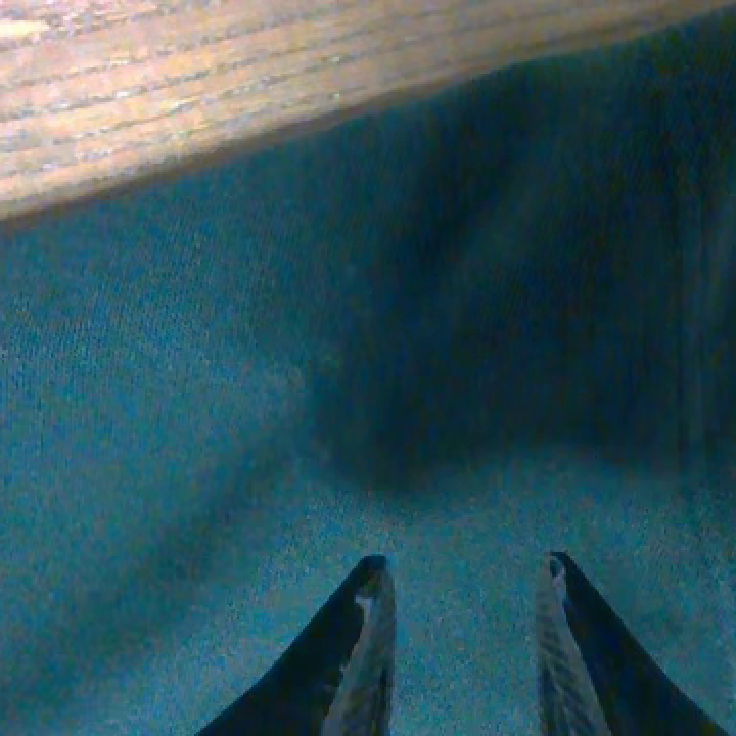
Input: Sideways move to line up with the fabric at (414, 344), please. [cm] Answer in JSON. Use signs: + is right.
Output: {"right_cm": -1.0}
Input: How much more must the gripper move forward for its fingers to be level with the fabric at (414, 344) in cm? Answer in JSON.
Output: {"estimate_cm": 5.2}
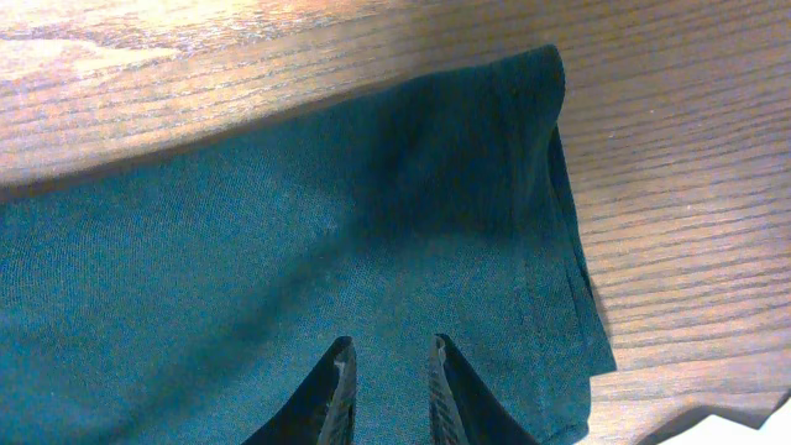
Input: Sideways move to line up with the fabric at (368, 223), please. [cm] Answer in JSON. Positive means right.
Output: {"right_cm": -0.9}
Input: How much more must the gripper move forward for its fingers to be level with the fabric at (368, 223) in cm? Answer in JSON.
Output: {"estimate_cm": 6.8}
